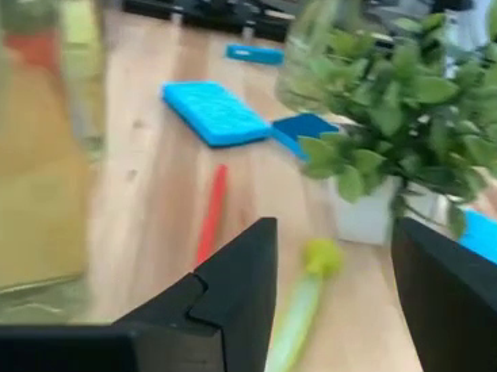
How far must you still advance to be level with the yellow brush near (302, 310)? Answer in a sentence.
Only counting the approach direction, the yellow brush near (302, 310) is forward of the fingertip plane by 11.4 centimeters.
